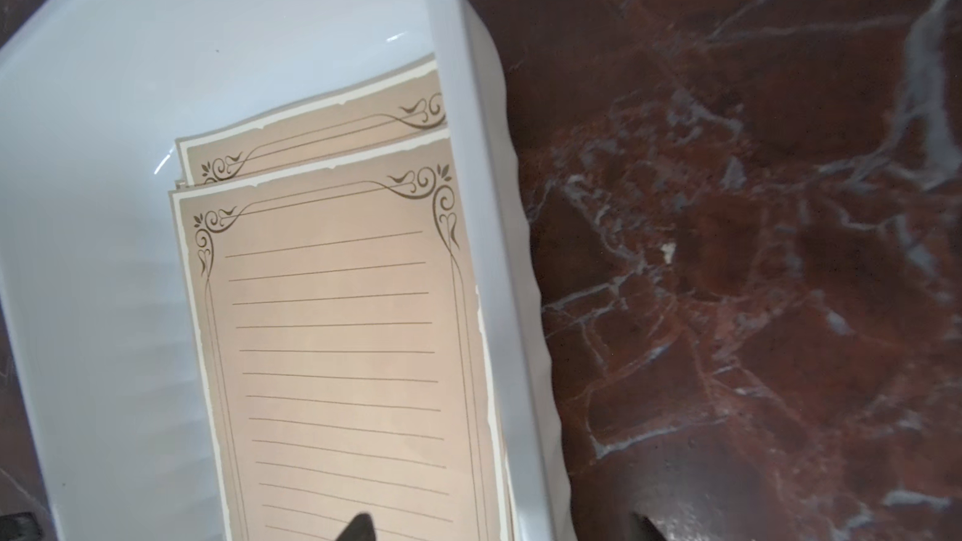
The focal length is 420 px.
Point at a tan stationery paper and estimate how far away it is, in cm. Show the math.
Pixel: (376, 113)
Endpoints: (303, 102), (322, 158)
Span in pixels = sqrt((322 - 303)^2 + (158 - 102)^2) = 59 px
Physical span ≈ 2.5 cm
Depth = focal length * physical span / span in pixels = 420 * 2.5 / 59 = 17.8 cm
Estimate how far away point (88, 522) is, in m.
0.205
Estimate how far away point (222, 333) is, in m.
0.235
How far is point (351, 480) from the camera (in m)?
0.210
